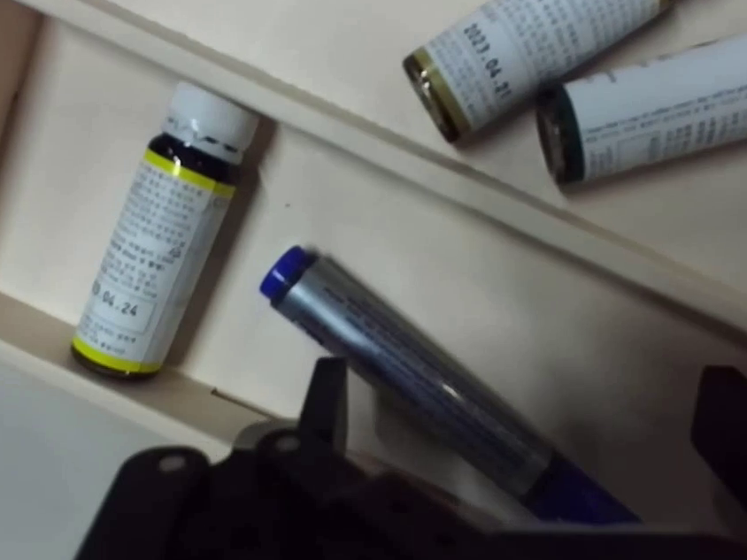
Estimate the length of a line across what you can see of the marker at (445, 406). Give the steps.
Actual span ≈ 2.0 cm
Edge pixels: (426, 430), (471, 375)
Apparent span = √((471 - 426)² + (430 - 375)²) = 71 px
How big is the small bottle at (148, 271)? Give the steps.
Actual span ≈ 7.6 cm
Edge pixels: (107, 374), (219, 98)
Apparent span = √((219 - 107)² + (374 - 98)²) = 298 px
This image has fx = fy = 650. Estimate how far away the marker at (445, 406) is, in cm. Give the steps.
Depth = focal length · actual span / apparent span = 650 · 2.0 / 71 = 18.3 cm
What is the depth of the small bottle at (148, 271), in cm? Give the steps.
Depth = focal length · actual span / apparent span = 650 · 7.6 / 298 = 16.6 cm
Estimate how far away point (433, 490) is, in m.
0.189
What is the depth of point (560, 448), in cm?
18.6
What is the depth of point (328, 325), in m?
0.167
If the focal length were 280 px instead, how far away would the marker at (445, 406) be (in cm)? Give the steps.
Depth = focal length · actual span / apparent span = 280 · 2.0 / 71 = 7.9 cm
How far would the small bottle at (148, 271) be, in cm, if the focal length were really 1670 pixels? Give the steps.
Depth = focal length · actual span / apparent span = 1670 · 7.6 / 298 = 42.6 cm
